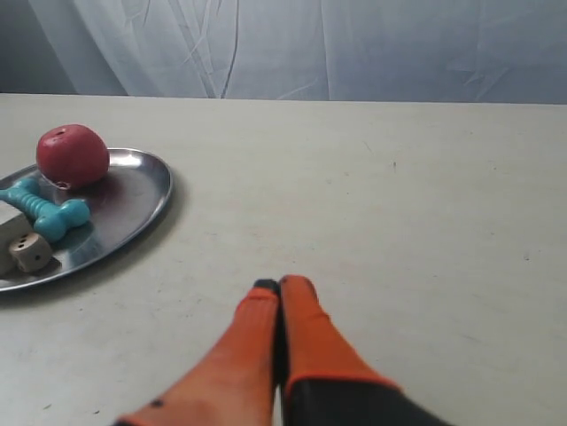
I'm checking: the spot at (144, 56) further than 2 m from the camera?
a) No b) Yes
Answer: a
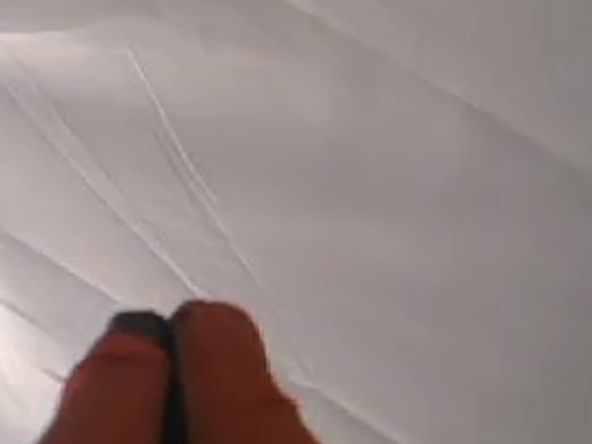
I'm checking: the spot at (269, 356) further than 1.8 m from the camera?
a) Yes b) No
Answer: b
